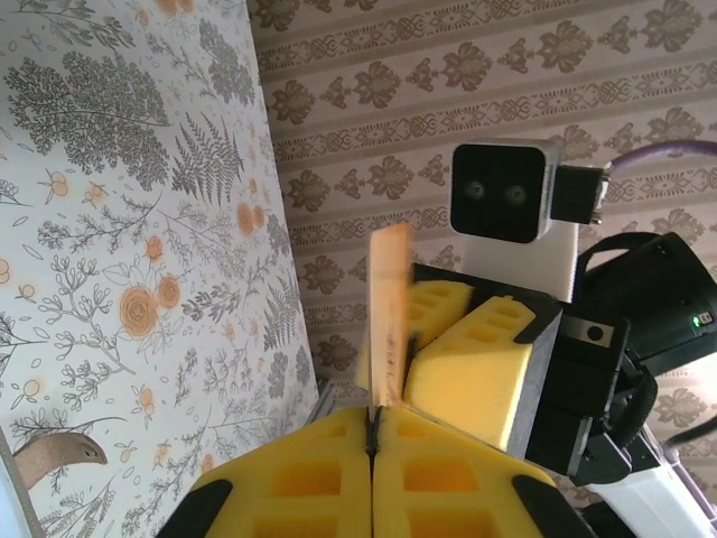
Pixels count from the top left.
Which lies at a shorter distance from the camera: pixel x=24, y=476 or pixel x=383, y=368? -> pixel x=383, y=368
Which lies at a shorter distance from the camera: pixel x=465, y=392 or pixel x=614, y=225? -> pixel x=465, y=392
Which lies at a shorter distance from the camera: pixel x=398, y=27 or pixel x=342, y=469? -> pixel x=342, y=469
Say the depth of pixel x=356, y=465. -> approx. 66 millimeters
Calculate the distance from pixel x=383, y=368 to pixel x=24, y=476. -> approx. 242 millimeters
